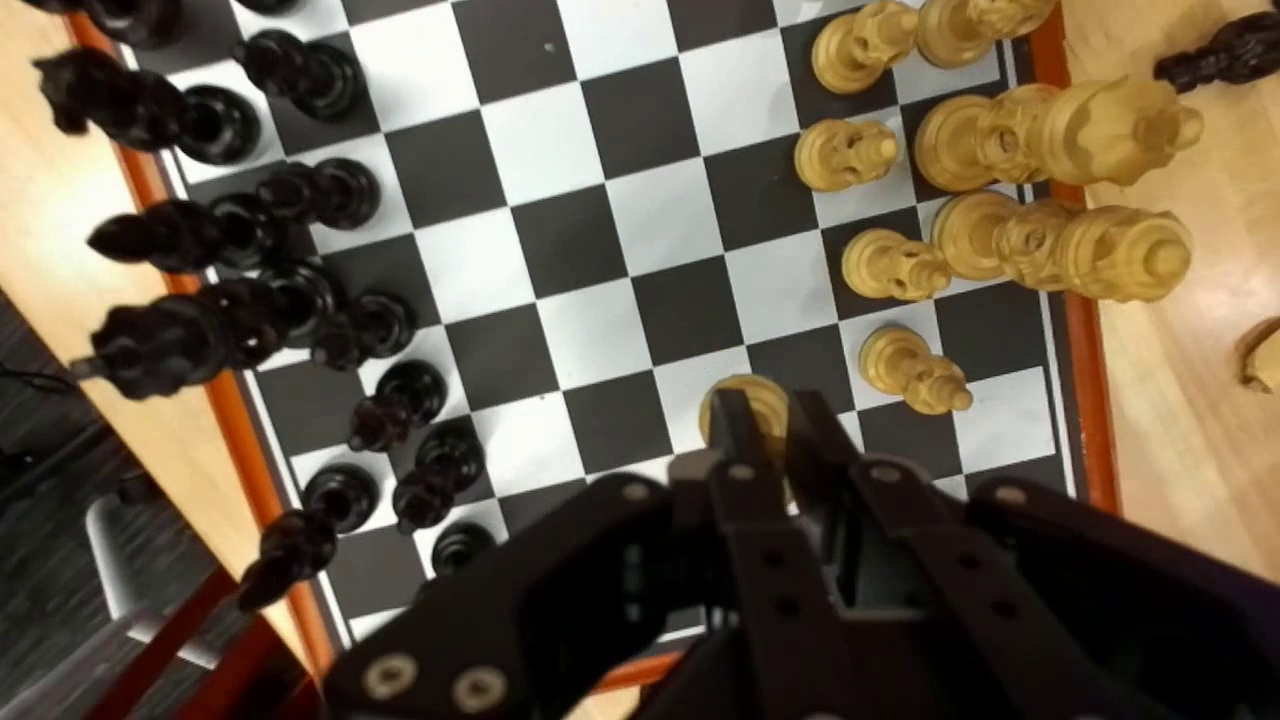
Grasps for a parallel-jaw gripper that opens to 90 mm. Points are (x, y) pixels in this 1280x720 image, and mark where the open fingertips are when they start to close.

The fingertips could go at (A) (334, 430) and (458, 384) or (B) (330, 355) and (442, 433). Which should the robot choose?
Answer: A

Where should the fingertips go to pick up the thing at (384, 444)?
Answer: [[345, 425], [450, 397]]

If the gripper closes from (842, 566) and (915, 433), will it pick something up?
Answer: No

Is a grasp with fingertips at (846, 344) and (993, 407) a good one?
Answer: Yes

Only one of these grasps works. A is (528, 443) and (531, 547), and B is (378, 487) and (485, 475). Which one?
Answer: B

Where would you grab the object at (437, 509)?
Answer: [[381, 485], [484, 481]]

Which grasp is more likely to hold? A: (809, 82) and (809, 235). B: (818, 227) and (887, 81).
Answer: B

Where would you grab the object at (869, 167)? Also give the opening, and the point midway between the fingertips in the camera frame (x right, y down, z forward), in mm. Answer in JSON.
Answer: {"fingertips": [[798, 170], [900, 143]], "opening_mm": 36, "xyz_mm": [73, -71, 256]}

